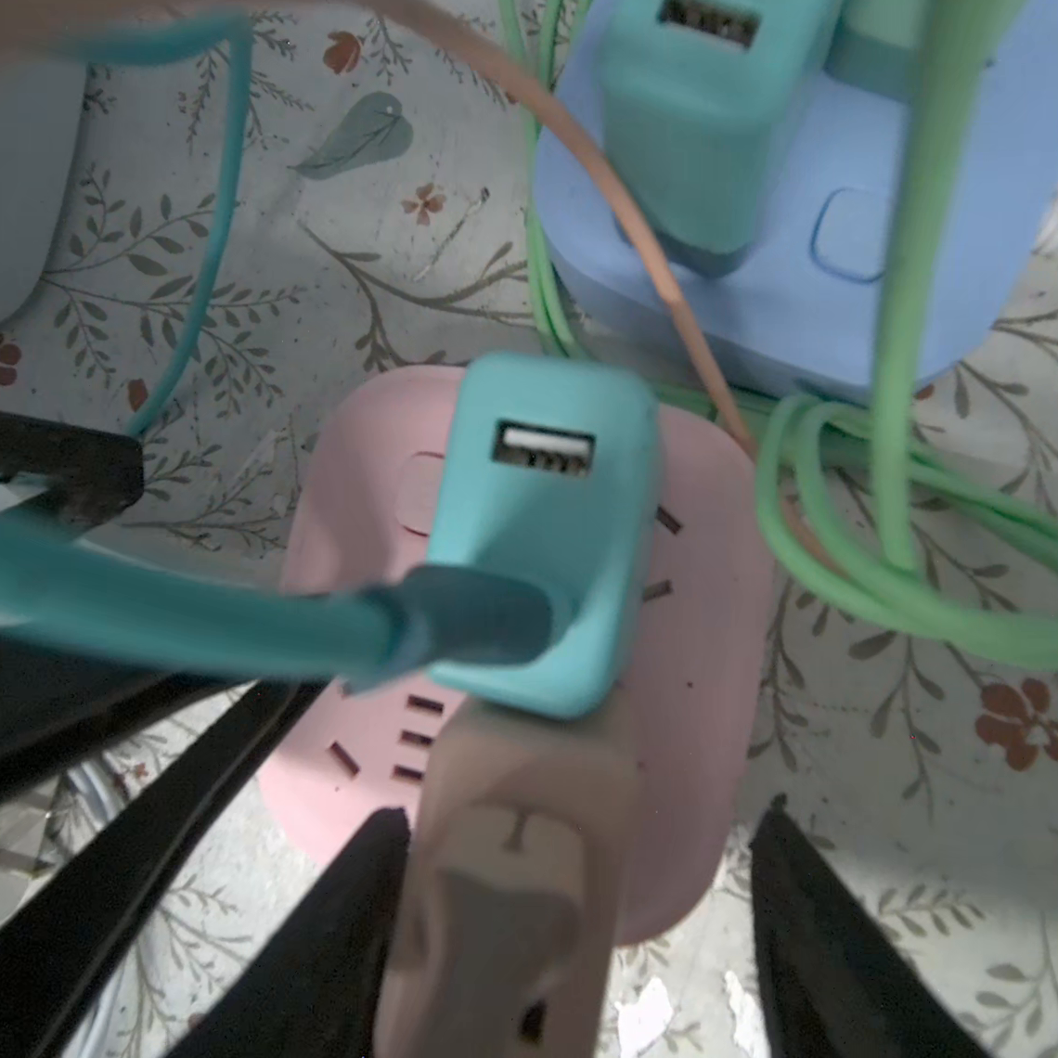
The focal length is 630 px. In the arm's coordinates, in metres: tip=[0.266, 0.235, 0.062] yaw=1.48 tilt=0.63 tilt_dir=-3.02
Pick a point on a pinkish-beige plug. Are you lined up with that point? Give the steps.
Pinkish-beige plug: at (510, 870)
Going straight down, the gripper lands at: (574, 843)
Offset right in the picture ≈ -0.002 m
Offset up in the picture ≈ 0.009 m (measured in the arm's xy plane; from this camera angle, the point appears below the landing spot)
Picture right, in the arm's axes = (cos(yaw), sin(yaw)) = (cos(1.48), sin(1.48)) = (0.091, 0.996)
Picture up, in the arm's axes = (-sin(yaw), cos(yaw)) = (-0.996, 0.091)
Move = offset right · picture right + offset up · picture up = -0.002 · (0.091, 0.996) + 0.009 · (-0.996, 0.091) = (-0.009, -0.001) m
Goal = tip + move = (0.266, 0.235) + (-0.009, -0.001) = (0.257, 0.234) m
Distance to move = √((-0.009)² + (-0.001)²) = 0.009 m
Lined up (within 0.02 m)? 0.009 < 0.02, so yes
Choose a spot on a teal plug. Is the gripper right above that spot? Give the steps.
Teal plug: at (540, 522)
Going straight down, the gripper lands at: (574, 843)
Offset right in the picture ≈ -0.001 m
Offset up in the picture ≈ 0.043 m
Picture right, in the arm's axes = (cos(yaw), sin(yaw)) = (cos(1.48), sin(1.48)) = (0.091, 0.996)
Picture up, in the arm's axes = (-sin(yaw), cos(yaw)) = (-0.996, 0.091)
Move = offset right · picture right + offset up · picture up = -0.001 · (0.091, 0.996) + 0.043 · (-0.996, 0.091) = (-0.043, 0.003) m
Goal = tip + move = (0.266, 0.235) + (-0.043, 0.003) = (0.223, 0.238) m
Distance to move = √((-0.043)² + 0.003²) = 0.043 m
Lined up (within 0.02 m)? 0.043 ≥ 0.02, so no
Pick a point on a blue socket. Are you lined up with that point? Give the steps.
Blue socket: at (974, 263)
Going straight down, the gripper lands at: (574, 843)
Offset right in the picture ≈ 0.072 m
Offset up in the picture ≈ 0.091 m
Picture right, in the arm's axes = (cos(yaw), sin(yaw)) = (cos(1.48), sin(1.48)) = (0.091, 0.996)
Picture up, in the arm's axes = (-sin(yaw), cos(yaw)) = (-0.996, 0.091)
Move = offset right · picture right + offset up · picture up = 0.072 · (0.091, 0.996) + 0.091 · (-0.996, 0.091) = (-0.084, 0.080) m
Goal = tip + move = (0.266, 0.235) + (-0.084, 0.080) = (0.182, 0.315) m
Distance to move = √((-0.084)² + 0.080²) = 0.116 m
Lined up (within 0.02 m)? 0.116 ≥ 0.02, so no
